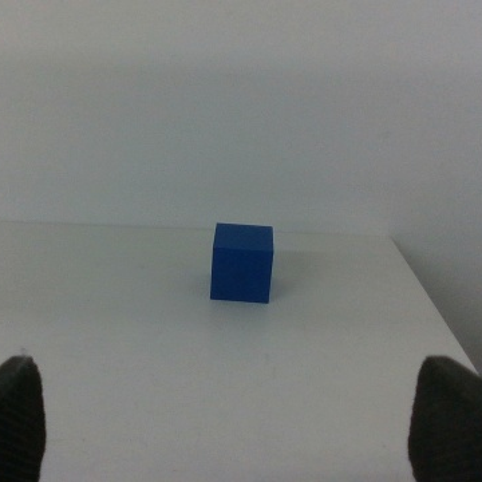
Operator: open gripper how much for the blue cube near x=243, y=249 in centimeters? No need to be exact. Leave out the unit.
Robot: 5
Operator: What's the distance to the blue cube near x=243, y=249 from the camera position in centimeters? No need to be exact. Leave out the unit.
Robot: 49
